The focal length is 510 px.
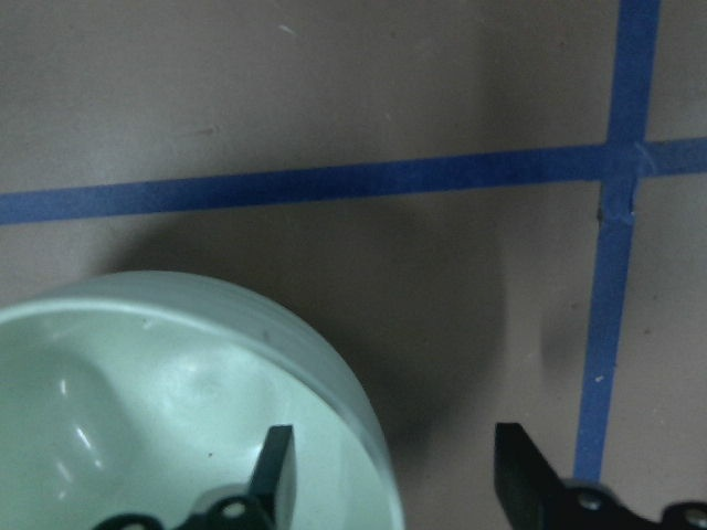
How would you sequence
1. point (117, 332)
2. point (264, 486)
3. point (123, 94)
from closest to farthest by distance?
point (264, 486) → point (123, 94) → point (117, 332)

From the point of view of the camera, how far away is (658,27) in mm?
128

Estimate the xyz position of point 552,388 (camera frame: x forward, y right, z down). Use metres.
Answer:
(0.175, 0.066, 0.044)

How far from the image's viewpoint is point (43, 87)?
0.476ft

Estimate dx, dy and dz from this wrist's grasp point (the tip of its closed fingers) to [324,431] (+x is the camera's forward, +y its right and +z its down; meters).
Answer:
(0.013, -0.023, -0.003)

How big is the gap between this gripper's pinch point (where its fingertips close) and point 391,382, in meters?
0.026

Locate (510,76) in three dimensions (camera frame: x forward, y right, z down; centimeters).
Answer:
(13.6, 4.0, -4.9)

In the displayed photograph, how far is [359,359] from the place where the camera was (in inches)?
6.91

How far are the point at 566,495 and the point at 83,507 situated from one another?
16.3 cm

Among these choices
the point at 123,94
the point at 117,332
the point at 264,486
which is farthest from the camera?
the point at 117,332

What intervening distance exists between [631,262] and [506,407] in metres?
0.065

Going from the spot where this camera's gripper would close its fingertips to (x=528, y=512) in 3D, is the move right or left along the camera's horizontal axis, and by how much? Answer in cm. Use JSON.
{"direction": "right", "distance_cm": 3.0}

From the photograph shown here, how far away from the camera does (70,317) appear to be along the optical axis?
0.160 metres

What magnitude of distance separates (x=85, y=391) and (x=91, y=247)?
0.053 meters

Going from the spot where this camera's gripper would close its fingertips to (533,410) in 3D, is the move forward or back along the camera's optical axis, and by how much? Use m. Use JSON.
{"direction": "forward", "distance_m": 0.020}

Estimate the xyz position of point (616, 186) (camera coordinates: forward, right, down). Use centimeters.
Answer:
(14.5, 7.3, -2.2)

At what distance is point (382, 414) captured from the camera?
0.184 meters

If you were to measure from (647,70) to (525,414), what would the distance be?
11.6 centimetres

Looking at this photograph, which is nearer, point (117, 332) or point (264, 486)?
point (264, 486)

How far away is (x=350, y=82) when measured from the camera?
139mm

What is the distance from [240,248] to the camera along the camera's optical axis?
0.162m

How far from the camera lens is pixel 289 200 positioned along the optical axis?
154mm

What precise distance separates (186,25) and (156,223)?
5.9cm

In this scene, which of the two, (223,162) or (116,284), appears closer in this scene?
(116,284)

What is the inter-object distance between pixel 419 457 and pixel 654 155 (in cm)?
13.0

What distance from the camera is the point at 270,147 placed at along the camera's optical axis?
0.485 feet
